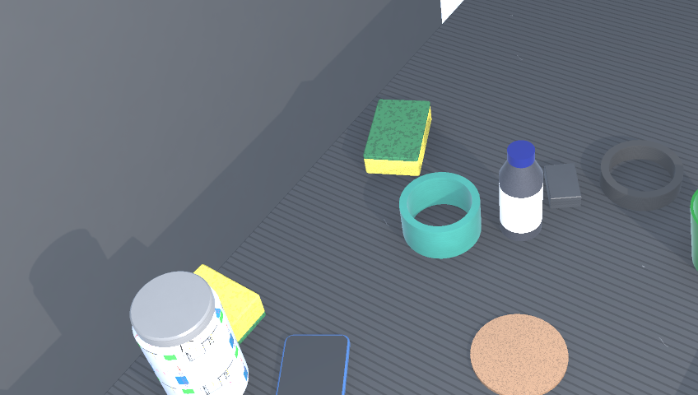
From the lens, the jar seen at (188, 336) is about 83.4 cm away.
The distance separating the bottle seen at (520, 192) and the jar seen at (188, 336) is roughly 39.3 cm.
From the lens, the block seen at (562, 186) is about 105.8 cm away.
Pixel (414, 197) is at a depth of 106.2 cm.
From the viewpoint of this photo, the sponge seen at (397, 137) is 113.3 cm away.
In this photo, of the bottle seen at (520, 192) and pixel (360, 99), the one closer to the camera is the bottle seen at (520, 192).
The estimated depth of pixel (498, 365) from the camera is 92.5 cm.
